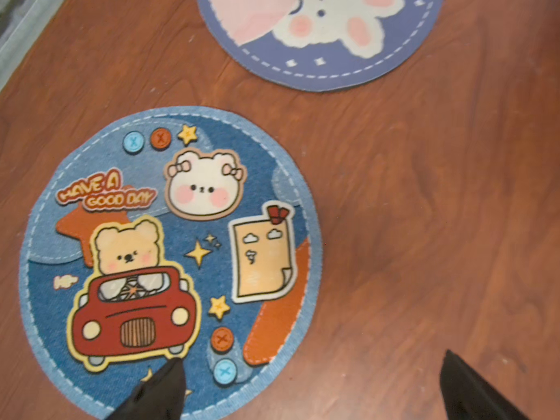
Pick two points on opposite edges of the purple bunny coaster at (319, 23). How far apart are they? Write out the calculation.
Real size: about 15.5 cm
Opposite edges: (207, 25), (432, 25)
Apparent size = 432 - 207 = 225 px
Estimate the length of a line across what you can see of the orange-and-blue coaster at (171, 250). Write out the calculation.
Real size: about 18.4 cm
Opposite edges: (22, 246), (319, 283)
Apparent size = sqrt((319 - 22)^2 + (283 - 246)^2) = 299 px
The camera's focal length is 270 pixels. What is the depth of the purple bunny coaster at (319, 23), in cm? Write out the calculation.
Depth = focal length * real size / apparent size = 270 * 15.5 / 225 = 18.6 cm
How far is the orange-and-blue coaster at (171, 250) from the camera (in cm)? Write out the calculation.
Depth = focal length * real size / apparent size = 270 * 18.4 / 299 = 16.6 cm
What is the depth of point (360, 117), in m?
0.182
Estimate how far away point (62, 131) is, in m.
0.180
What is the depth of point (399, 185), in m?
0.176
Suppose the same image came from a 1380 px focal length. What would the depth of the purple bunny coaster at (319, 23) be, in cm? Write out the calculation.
Depth = focal length * real size / apparent size = 1380 * 15.5 / 225 = 95.1 cm
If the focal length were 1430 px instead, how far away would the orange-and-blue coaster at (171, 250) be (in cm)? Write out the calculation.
Depth = focal length * real size / apparent size = 1430 * 18.4 / 299 = 88.0 cm
